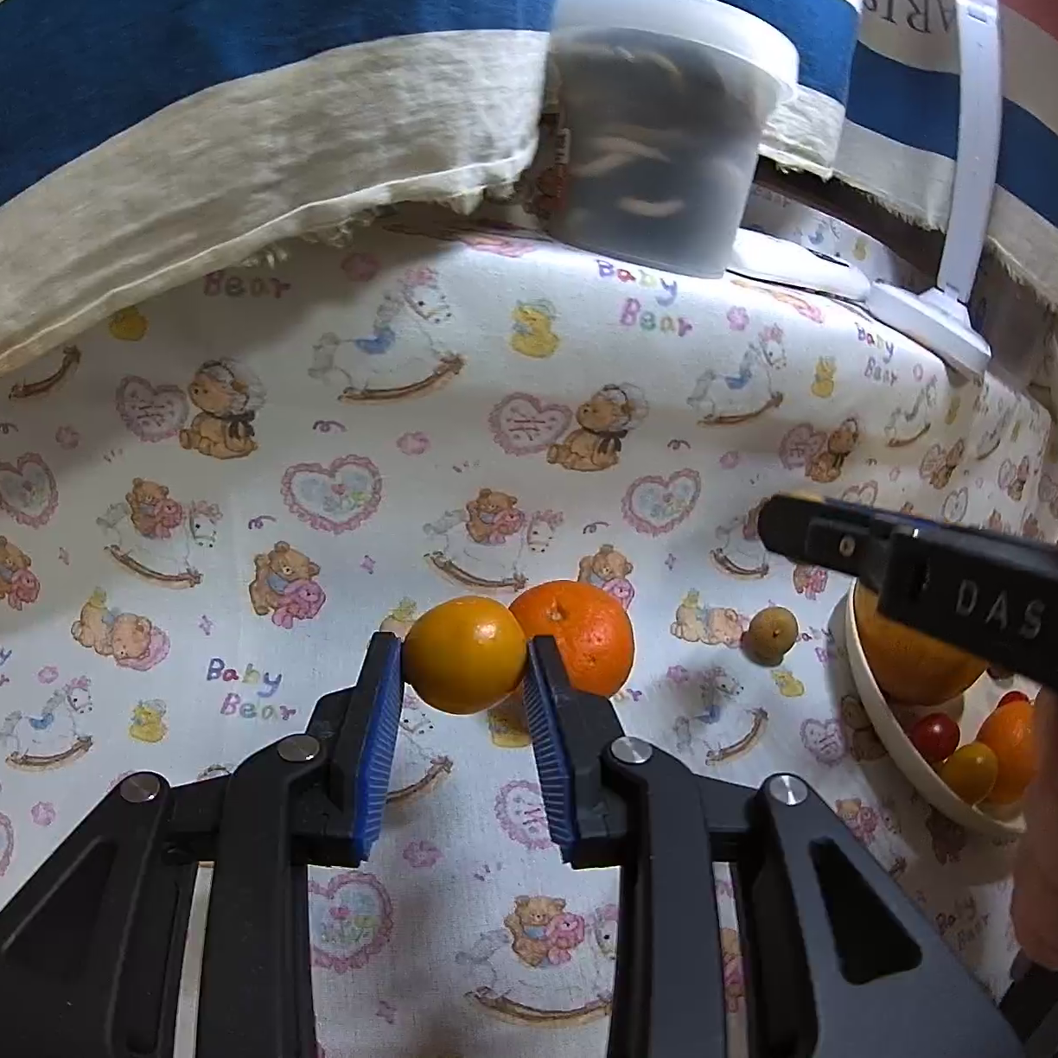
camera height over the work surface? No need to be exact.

16 cm.

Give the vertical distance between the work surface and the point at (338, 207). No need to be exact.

16 cm.

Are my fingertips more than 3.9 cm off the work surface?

Yes.

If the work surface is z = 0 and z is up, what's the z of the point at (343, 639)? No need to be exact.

0 cm.

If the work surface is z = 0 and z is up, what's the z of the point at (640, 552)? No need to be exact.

3 cm.

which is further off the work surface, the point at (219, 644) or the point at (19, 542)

The point at (19, 542).

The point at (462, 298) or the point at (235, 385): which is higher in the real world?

The point at (462, 298).

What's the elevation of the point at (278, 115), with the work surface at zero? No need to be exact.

18 cm.

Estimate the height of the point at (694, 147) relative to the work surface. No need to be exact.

19 cm.

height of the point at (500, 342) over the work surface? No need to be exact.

11 cm.

